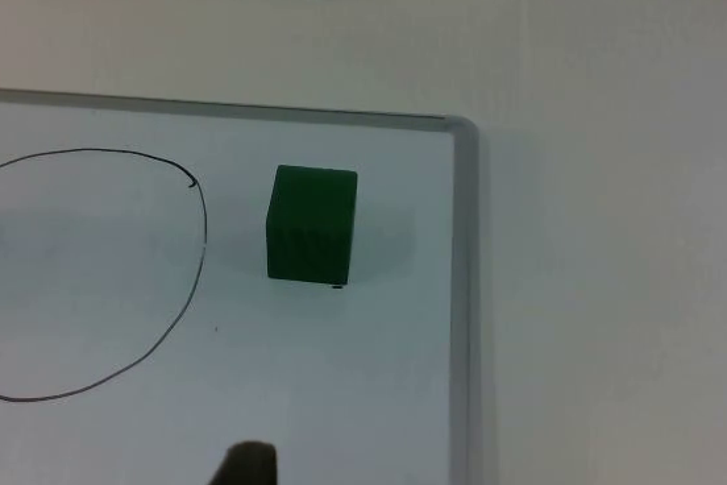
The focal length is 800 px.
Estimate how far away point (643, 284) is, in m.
0.488
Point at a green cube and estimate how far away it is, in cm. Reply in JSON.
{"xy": [314, 199], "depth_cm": 46.0}
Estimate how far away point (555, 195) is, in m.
0.539
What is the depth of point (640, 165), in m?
0.557
